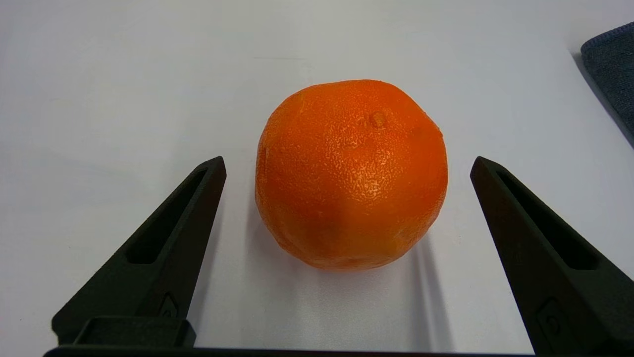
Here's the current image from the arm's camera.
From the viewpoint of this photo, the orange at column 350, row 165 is 10.0 centimeters away.
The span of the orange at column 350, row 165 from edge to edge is 6.9 centimeters.
